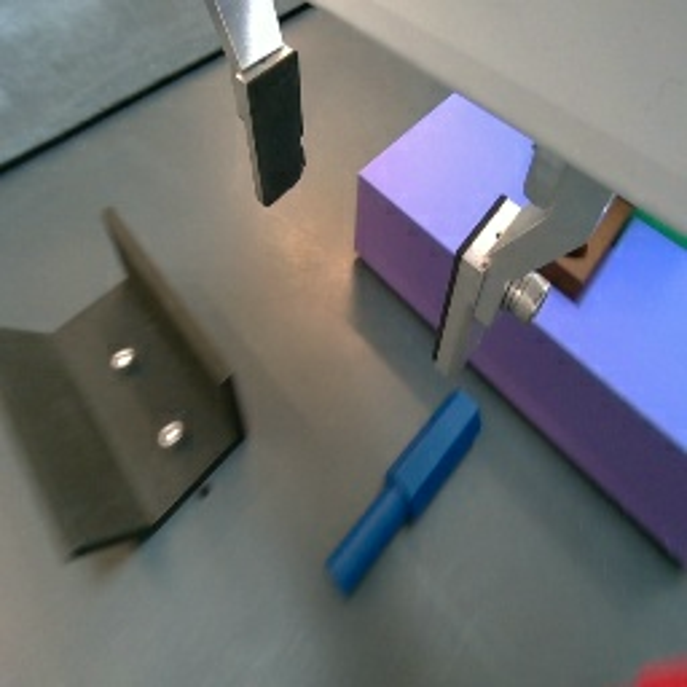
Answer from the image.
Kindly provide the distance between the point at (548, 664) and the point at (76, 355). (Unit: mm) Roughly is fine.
275 millimetres
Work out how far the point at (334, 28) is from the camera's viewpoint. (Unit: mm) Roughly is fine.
442 millimetres
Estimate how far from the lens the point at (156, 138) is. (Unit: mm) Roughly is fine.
349 millimetres
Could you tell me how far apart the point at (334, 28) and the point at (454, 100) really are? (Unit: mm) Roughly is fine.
213 millimetres
